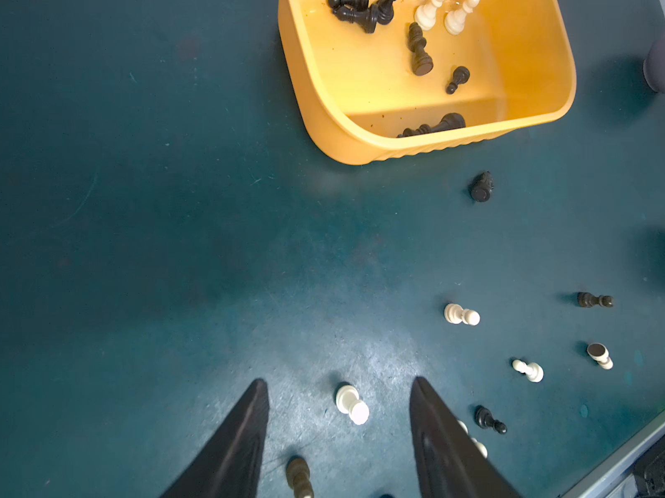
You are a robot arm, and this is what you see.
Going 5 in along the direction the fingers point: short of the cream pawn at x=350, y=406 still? No
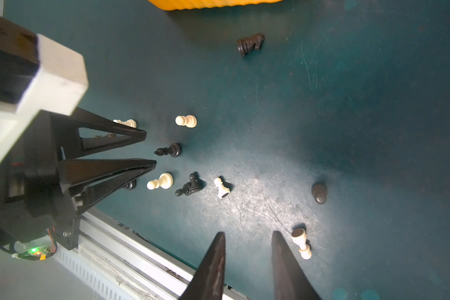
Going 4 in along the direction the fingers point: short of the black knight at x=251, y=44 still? Yes
